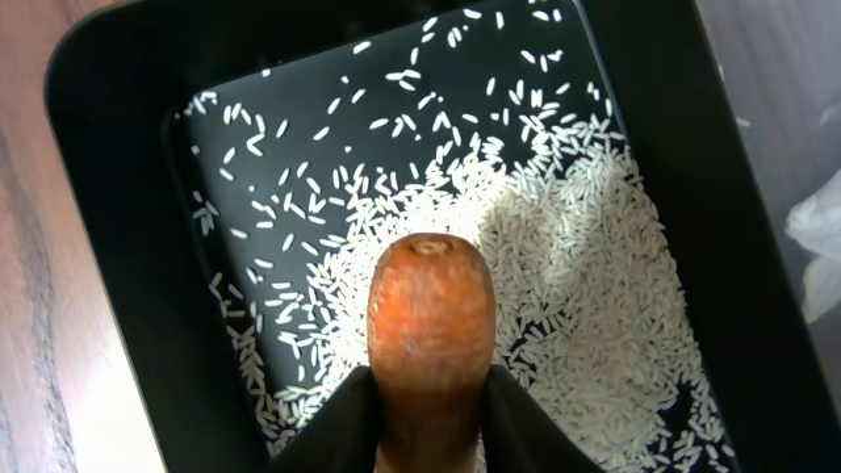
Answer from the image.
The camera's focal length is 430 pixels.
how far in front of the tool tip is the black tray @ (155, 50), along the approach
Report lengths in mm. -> Approx. 79 mm.
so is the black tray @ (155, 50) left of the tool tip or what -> Yep.
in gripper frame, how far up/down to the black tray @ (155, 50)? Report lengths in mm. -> Up 66 mm.
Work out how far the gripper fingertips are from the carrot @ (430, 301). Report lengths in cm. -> Approx. 2.6 cm.
